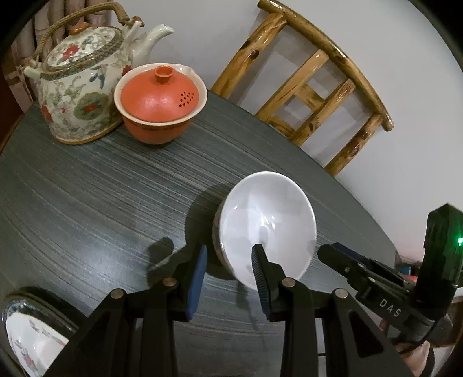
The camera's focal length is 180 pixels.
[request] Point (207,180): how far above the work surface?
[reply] 0 mm.
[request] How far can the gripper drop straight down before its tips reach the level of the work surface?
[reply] 68 mm.
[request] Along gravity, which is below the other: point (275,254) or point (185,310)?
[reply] Point (275,254).
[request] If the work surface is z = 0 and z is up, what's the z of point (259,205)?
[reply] 22 mm.
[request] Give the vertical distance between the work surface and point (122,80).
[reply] 70 mm.
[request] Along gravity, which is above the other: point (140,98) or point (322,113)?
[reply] Point (140,98).
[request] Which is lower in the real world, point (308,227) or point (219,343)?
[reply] Point (219,343).
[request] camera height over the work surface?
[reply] 191 mm.
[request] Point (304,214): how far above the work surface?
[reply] 56 mm.
